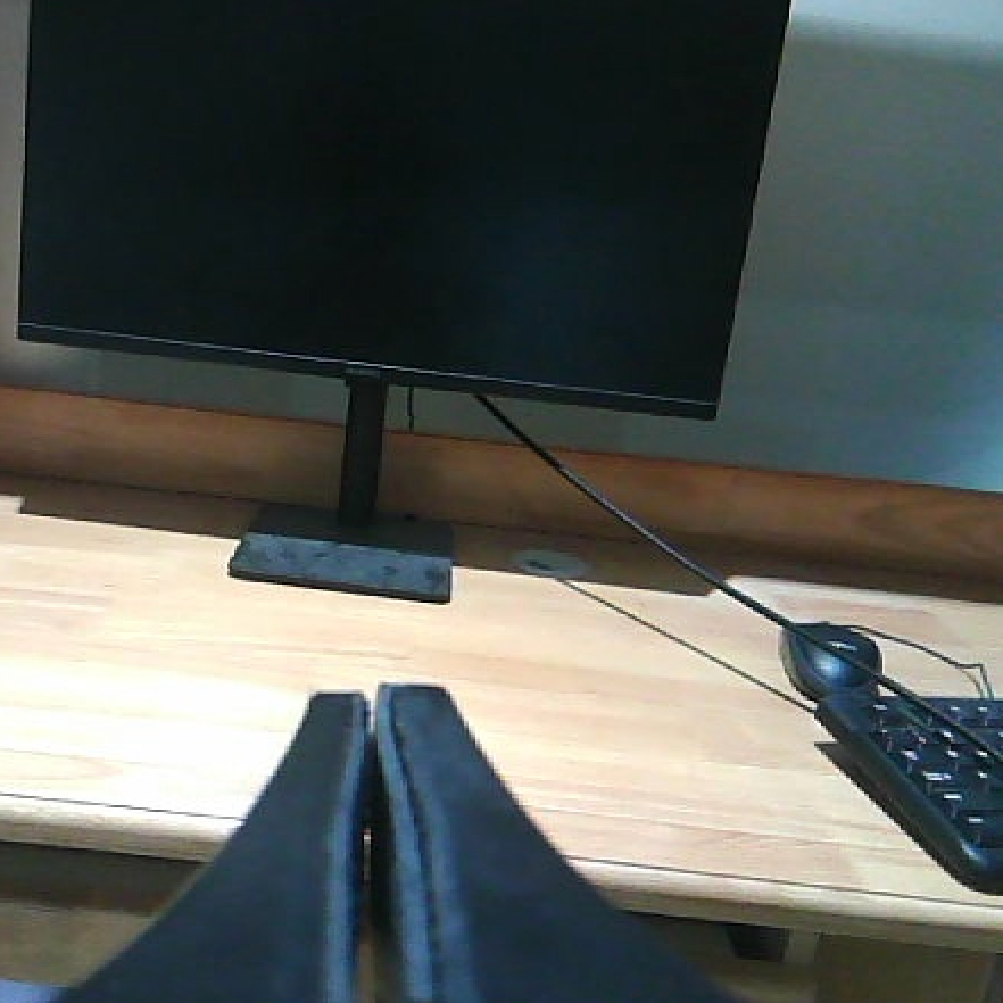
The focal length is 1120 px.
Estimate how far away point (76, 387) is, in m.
1.07
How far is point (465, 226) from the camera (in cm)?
86.8
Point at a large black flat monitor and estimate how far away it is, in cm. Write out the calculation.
Pixel: (401, 171)
Endpoints: (19, 291), (738, 291)
Span in pixels = 738 − 19 = 719 px
Real span ≈ 56.0 cm
Depth = focal length × real span / span in pixels = 1120 × 56.0 / 719 = 87.2 cm
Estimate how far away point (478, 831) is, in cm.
8.6
